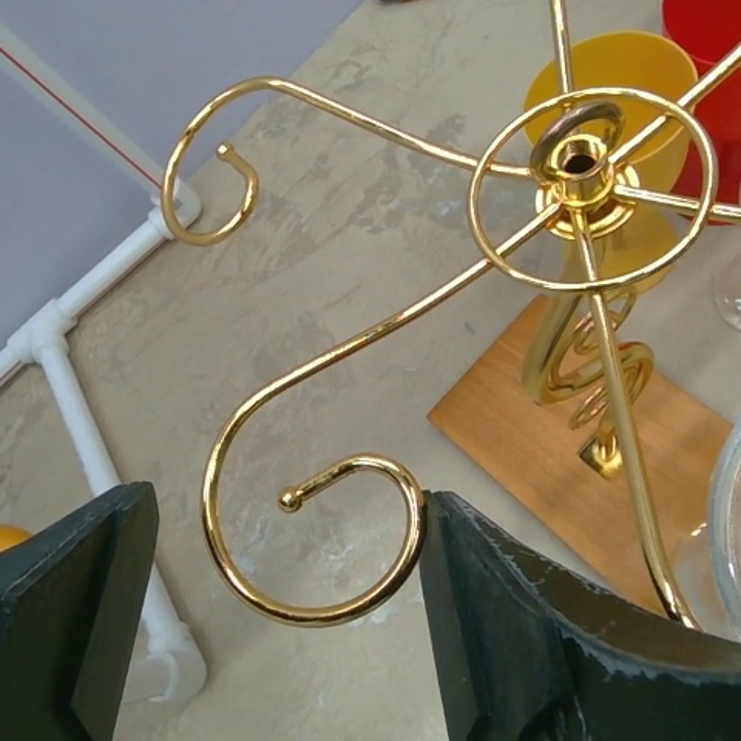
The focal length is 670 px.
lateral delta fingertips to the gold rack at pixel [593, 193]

Right 7.0 cm.

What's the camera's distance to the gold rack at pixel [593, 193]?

Roughly 15.0 cm.

